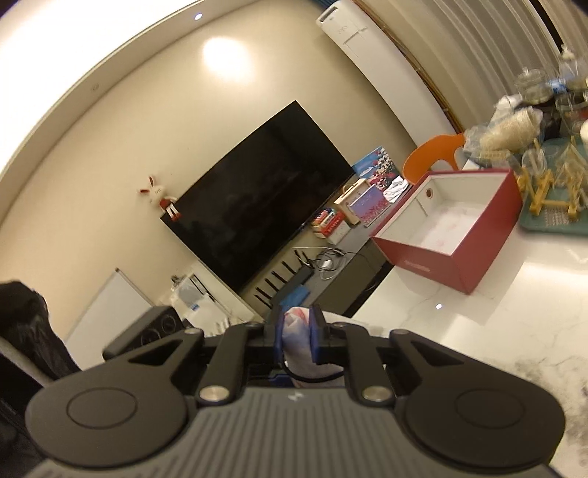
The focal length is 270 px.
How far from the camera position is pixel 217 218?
5.647 ft

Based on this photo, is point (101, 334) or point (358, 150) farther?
point (358, 150)

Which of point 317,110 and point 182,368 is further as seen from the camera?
point 317,110

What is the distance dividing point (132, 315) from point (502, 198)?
203.9cm

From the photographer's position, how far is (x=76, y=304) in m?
1.49

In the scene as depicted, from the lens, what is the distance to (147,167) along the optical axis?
5.196 ft

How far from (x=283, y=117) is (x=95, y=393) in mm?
2012

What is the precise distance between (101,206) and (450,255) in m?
1.96

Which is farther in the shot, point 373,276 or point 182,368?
point 373,276

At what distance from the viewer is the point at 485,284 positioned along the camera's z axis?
0.43 m

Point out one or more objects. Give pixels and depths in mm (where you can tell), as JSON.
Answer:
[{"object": "television", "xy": [257, 198], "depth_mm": 1791}, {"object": "bunched bag", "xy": [300, 342]}, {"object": "white marble table", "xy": [495, 331], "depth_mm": 347}, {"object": "red open box", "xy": [452, 224], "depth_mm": 600}]

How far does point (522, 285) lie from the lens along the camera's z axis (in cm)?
35.7

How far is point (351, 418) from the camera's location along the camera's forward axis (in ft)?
0.16

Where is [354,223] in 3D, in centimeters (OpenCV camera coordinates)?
(41.5, -22.9, 197.0)

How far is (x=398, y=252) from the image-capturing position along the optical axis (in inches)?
23.13

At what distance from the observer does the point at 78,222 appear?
1.45 meters

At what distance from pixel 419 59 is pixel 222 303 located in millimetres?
2521

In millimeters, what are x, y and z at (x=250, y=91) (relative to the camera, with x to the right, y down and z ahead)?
(-343, -1201, 1747)
